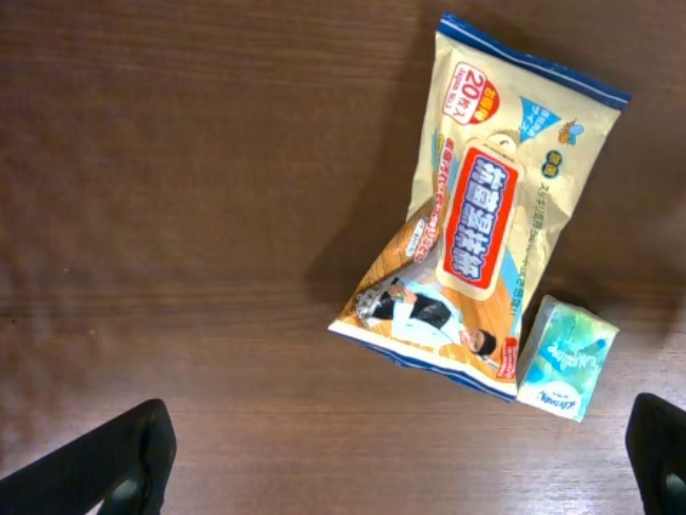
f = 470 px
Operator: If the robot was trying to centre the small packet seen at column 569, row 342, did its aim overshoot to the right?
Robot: No.
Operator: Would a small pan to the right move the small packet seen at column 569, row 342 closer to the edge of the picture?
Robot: No.
